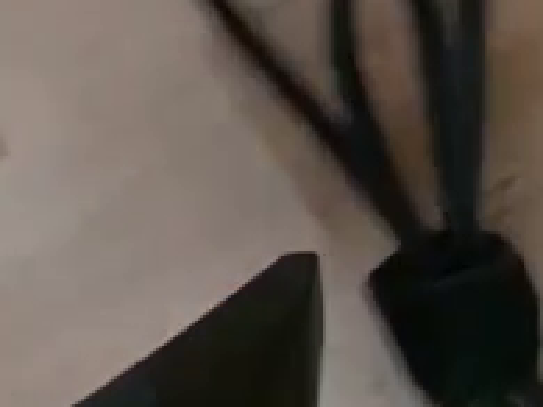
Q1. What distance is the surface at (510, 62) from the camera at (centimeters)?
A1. 10.8 cm.

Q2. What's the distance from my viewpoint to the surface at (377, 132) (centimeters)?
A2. 11.0 cm.

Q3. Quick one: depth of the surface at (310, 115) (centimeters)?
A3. 11.0 cm.

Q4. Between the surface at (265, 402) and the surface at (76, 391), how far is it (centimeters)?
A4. 5.9 cm.

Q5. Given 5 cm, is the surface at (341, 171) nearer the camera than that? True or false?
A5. False.

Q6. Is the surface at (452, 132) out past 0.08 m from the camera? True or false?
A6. True.

